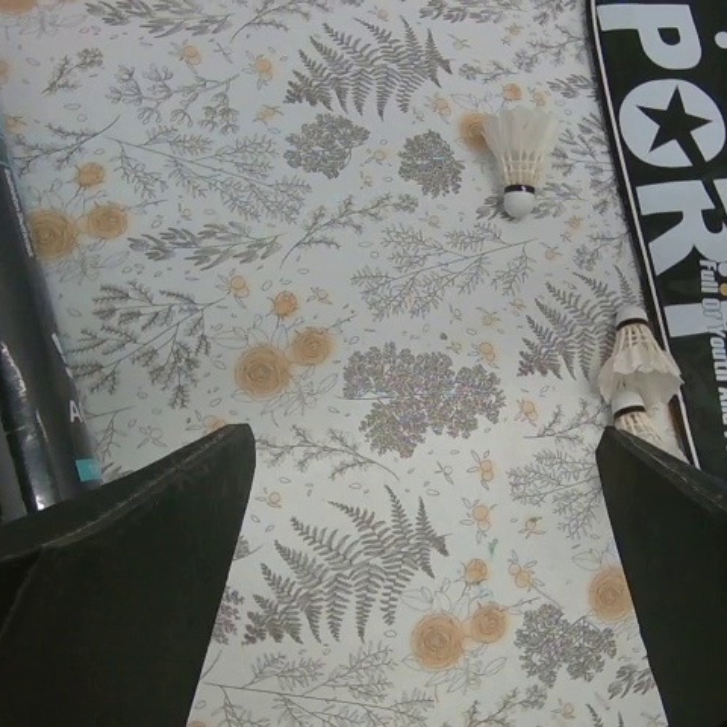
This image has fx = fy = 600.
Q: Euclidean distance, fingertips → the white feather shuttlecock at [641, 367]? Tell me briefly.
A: About 352 millimetres from the white feather shuttlecock at [641, 367].
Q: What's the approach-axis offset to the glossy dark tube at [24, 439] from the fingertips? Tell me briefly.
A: 105 millimetres forward.
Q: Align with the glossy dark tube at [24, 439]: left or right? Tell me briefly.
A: Left, no doubt.
